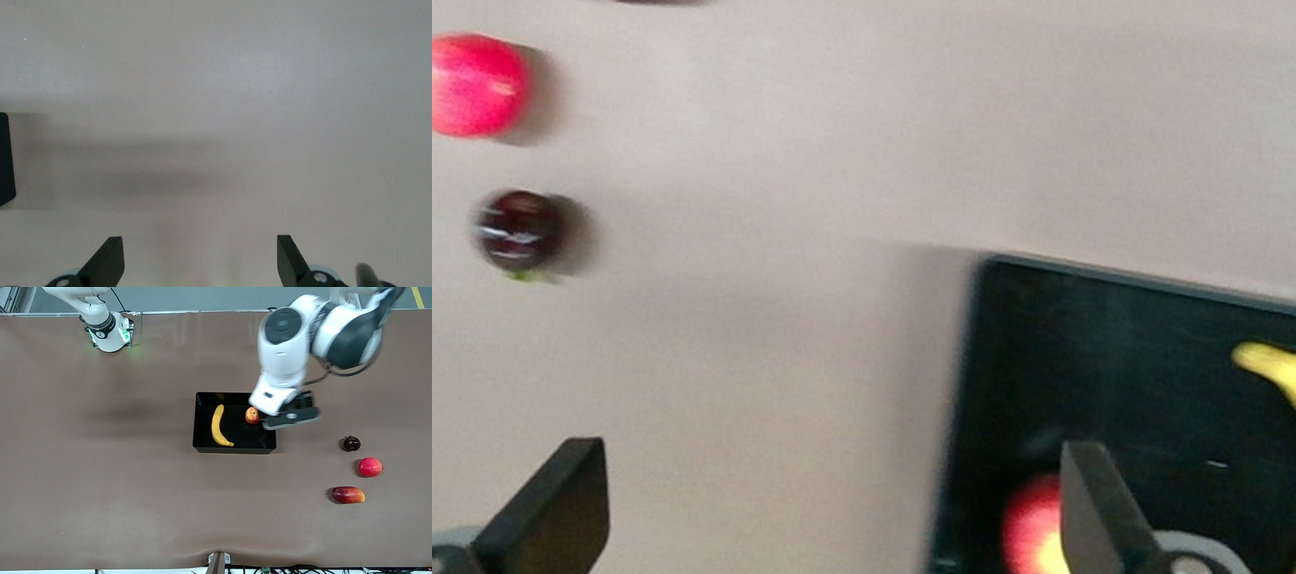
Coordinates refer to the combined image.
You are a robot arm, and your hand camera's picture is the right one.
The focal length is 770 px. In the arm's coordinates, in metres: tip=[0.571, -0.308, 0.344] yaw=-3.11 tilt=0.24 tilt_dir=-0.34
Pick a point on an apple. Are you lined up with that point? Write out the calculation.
Apple: at (1036, 543)
Spot straight below the gripper: (986, 285)
Gap right in the image ≈ 0.032 m
Gap up in the image ≈ -0.140 m
Image right, in the arm's axes = (cos(yaw), sin(yaw)) = (cos(-3.11), sin(-3.11)) = (-1.000, -0.032)
Image up, in the arm's axes = (-sin(yaw), cos(yaw)) = (0.032, -1.000)
Move = gap right * image right + gap up * image up = 0.032 * (-1.000, -0.032) + (-0.140) * (0.032, -1.000) = (-0.036, 0.139) m
New position = tip + move = (0.571, -0.308) + (-0.036, 0.139) = (0.535, -0.169) m
Distance to move = sqrt((-0.036)^2 + 0.139^2) = 0.144 m
Lined up (within 0.02 m)? 0.144 >= 0.02, so no
